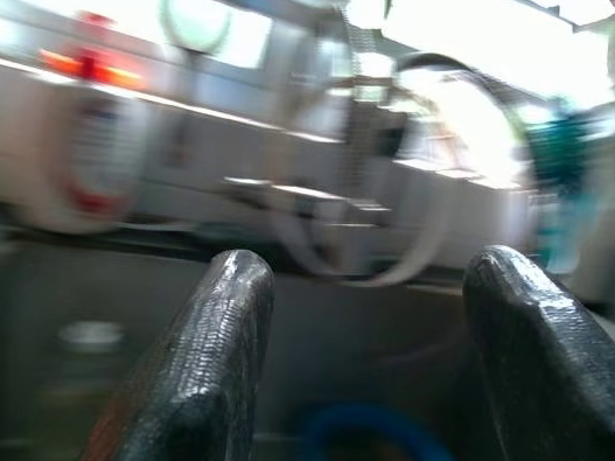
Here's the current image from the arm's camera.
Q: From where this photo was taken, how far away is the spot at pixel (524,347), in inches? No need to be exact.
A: Roughly 3 in.
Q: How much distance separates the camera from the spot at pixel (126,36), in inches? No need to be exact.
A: Roughly 20 in.
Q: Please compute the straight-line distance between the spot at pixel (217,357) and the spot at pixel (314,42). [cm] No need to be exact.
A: Roughly 46 cm.
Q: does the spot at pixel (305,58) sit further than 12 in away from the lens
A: Yes.
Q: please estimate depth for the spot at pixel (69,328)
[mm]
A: Roughly 435 mm.
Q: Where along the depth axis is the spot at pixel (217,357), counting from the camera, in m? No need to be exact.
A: Roughly 0.06 m.
